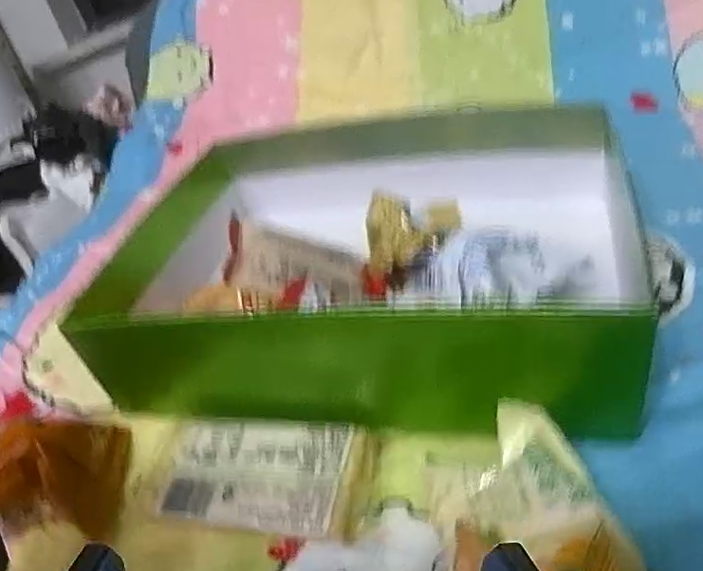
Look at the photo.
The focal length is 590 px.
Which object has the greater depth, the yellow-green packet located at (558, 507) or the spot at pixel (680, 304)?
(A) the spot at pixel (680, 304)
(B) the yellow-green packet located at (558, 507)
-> A
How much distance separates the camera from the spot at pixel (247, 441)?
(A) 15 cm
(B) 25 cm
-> B
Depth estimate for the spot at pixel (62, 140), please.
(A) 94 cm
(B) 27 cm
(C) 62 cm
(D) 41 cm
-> C
